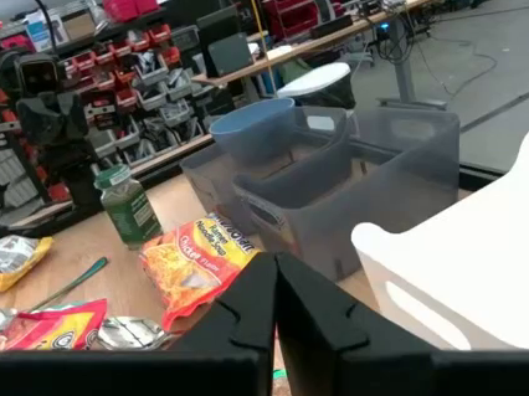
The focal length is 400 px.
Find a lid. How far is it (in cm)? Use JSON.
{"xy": [111, 176], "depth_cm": 48.8}
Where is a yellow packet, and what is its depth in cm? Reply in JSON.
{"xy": [5, 258], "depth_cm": 58.2}
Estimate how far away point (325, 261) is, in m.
0.331
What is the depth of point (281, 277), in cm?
8.8
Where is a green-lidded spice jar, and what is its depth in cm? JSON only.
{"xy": [124, 200], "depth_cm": 49.2}
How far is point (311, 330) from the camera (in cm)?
7.0
